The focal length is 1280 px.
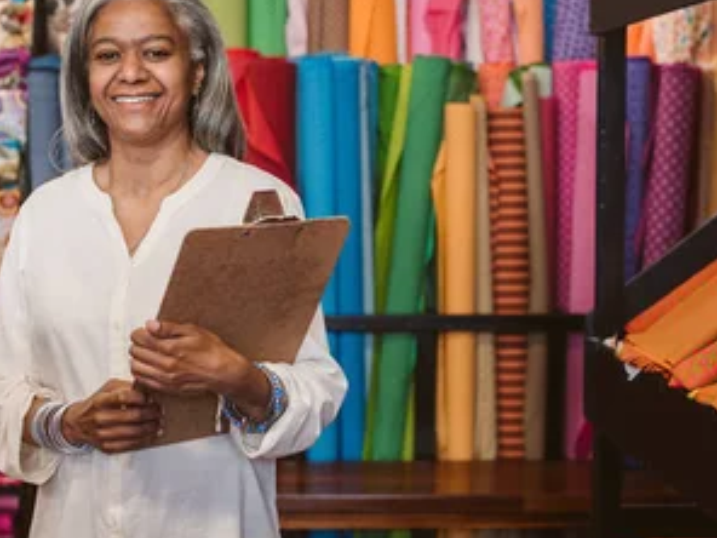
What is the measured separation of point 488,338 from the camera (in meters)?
3.70

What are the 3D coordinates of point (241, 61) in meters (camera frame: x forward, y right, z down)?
(3.51, -0.32, -0.57)

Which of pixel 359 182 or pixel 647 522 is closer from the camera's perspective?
pixel 647 522

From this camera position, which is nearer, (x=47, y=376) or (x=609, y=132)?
(x=47, y=376)

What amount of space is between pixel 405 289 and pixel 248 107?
0.69 m

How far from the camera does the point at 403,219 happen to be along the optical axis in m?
3.67

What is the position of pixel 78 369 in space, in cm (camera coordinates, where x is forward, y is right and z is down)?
(187, -41, 15)

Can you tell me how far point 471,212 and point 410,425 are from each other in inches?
25.3

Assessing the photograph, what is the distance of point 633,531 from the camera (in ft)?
8.02

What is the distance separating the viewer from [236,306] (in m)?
1.61

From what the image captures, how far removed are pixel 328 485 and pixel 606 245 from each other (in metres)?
1.31

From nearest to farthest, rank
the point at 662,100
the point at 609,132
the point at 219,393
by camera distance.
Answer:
1. the point at 219,393
2. the point at 609,132
3. the point at 662,100

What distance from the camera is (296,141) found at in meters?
3.62

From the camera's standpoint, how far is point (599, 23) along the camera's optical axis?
2267 millimetres

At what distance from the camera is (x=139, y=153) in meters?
1.94

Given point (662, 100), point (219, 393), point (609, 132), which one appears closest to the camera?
point (219, 393)

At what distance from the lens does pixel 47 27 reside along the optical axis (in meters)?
4.38

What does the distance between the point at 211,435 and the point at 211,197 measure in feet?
1.20

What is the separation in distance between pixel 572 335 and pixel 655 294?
1.35 meters

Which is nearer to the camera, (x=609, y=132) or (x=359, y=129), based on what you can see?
(x=609, y=132)

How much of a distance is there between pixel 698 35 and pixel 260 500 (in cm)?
317

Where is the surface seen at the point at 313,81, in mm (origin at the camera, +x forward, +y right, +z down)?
(3554, -125, -520)

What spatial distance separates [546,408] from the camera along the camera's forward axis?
148 inches
